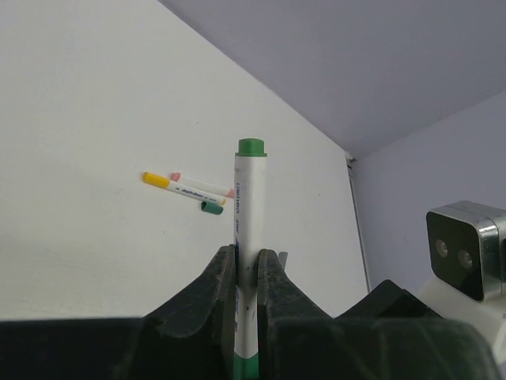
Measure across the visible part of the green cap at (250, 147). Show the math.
Actual span ≈ 1.0 cm
Edge pixels: (238, 147), (263, 147)
Span in pixels = 263 - 238 = 25 px
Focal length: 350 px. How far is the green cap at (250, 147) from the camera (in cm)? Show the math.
Depth = focal length · actual span / span in pixels = 350 · 1.0 / 25 = 14.0 cm
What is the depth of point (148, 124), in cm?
44.4
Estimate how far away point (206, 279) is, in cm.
10.6
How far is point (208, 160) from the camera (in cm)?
50.4
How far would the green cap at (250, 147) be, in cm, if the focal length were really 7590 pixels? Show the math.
Depth = focal length · actual span / span in pixels = 7590 · 1.0 / 25 = 303.6 cm
